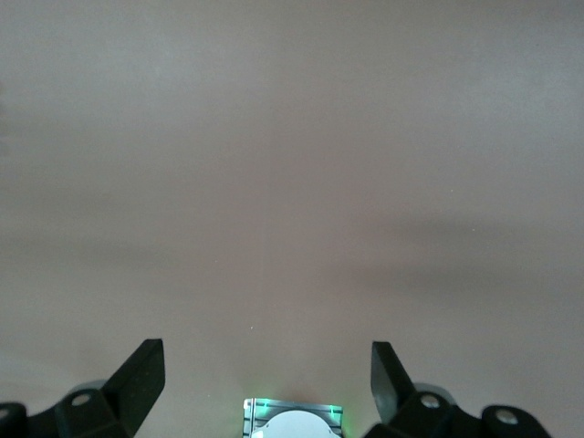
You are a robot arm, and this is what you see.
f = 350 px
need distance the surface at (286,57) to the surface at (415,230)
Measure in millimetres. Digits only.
346
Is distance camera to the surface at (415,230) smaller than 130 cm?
Yes.
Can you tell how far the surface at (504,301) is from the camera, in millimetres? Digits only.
619
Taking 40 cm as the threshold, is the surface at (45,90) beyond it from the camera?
Yes.
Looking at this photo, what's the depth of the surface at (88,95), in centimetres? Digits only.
55.7
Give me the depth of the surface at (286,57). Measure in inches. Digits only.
20.9
